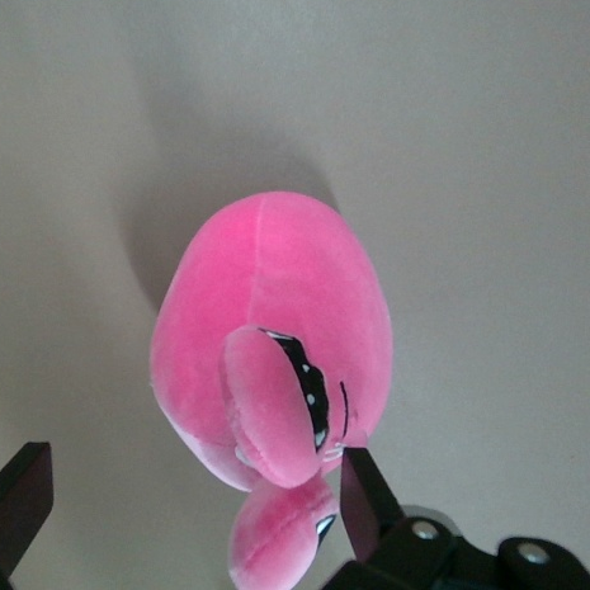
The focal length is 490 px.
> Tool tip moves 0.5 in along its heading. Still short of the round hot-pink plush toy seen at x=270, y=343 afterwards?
yes
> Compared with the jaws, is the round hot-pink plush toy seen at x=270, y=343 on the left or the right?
right
